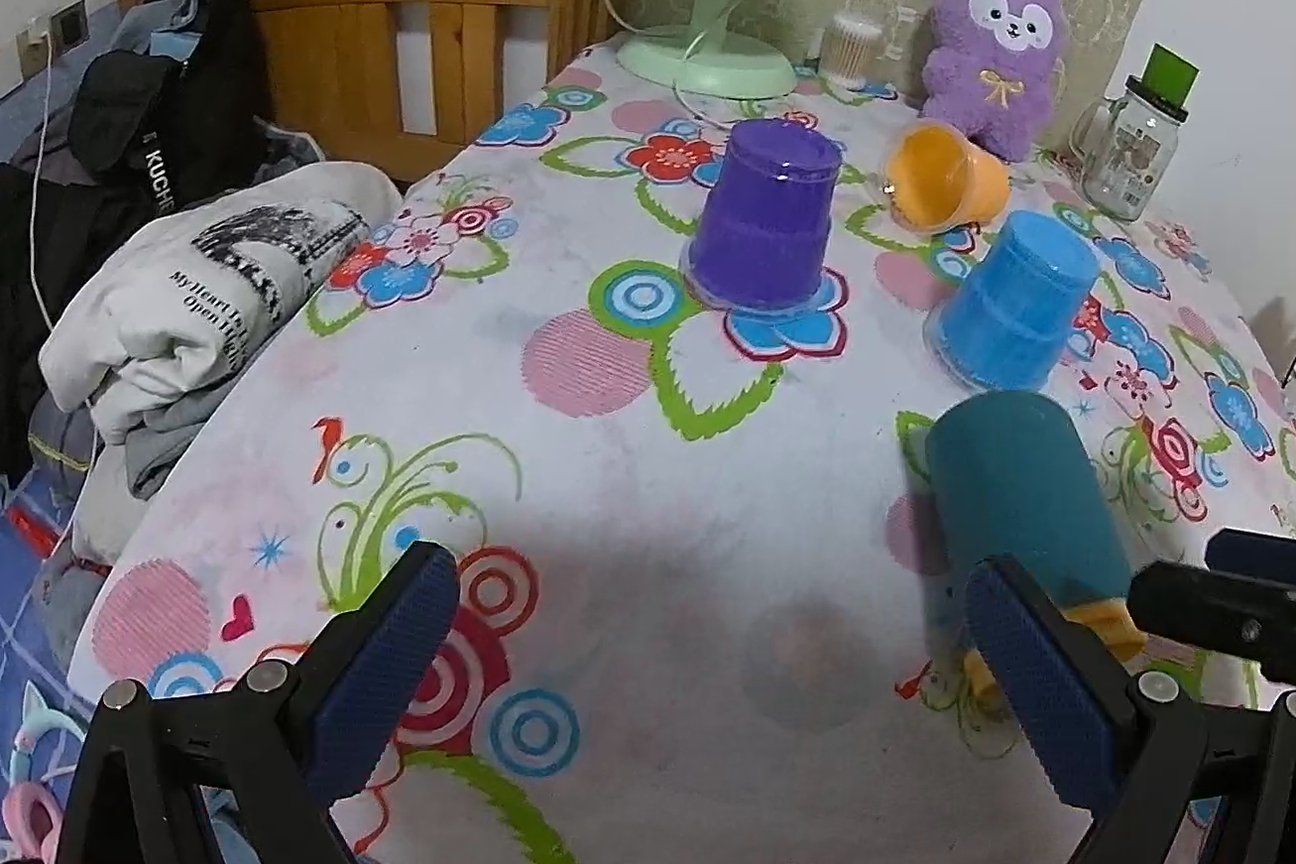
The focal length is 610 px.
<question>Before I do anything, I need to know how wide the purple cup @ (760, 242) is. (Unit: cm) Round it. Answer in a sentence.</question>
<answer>The width of the purple cup @ (760, 242) is 6 cm.</answer>
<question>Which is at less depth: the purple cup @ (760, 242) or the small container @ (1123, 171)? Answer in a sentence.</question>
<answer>Between the purple cup @ (760, 242) and the small container @ (1123, 171), the one closer to the camera is the purple cup.</answer>
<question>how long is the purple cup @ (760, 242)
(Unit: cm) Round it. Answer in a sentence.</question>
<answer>The object referred to as the purple cup @ (760, 242) is roughly 9 cm long.</answer>
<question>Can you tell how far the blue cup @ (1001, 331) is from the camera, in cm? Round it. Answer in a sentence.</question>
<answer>In camera coordinates, the blue cup @ (1001, 331) has a depth of 26 cm.</answer>
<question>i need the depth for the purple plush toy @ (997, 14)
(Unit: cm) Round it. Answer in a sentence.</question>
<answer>The estimated depth of the purple plush toy @ (997, 14) from the camera is 46 cm.</answer>
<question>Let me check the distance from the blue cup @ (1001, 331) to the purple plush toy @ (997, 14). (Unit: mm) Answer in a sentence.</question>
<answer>Taking depth into account, the blue cup @ (1001, 331) and the purple plush toy @ (997, 14) are 404 mm apart.</answer>
